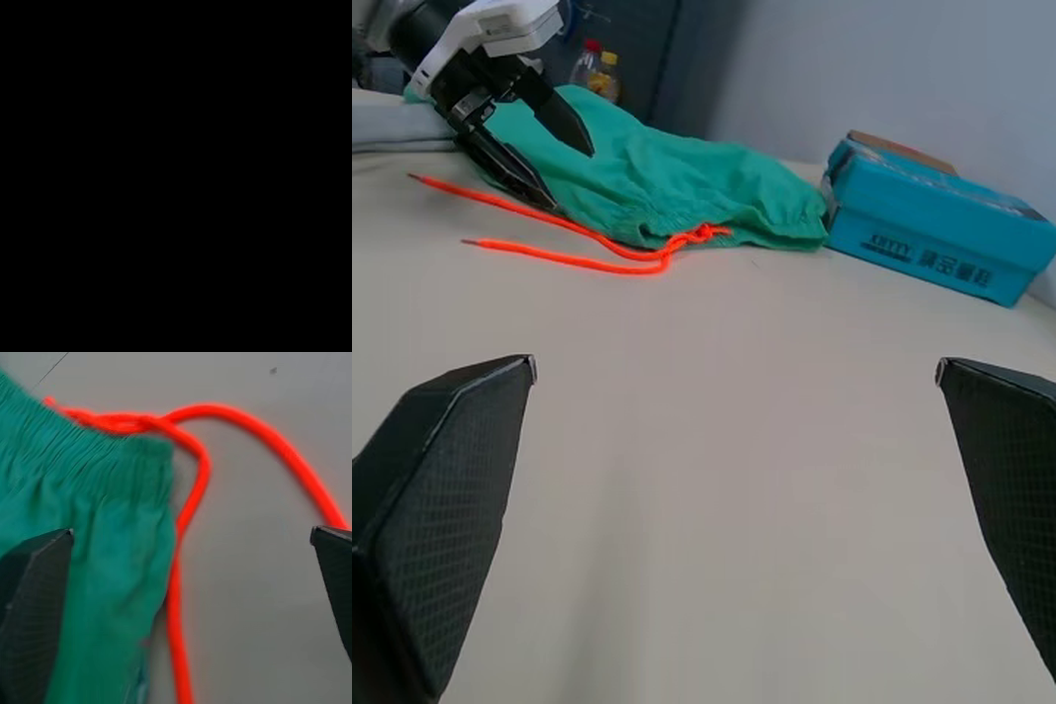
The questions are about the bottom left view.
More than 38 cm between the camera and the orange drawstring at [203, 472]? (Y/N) N
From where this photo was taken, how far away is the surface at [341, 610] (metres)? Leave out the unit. 0.089
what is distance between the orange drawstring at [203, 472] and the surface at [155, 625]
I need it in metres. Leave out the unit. 0.063
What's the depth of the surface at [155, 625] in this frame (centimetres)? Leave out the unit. 14.6
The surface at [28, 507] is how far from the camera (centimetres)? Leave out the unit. 14.2
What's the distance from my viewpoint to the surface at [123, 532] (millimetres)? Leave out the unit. 148
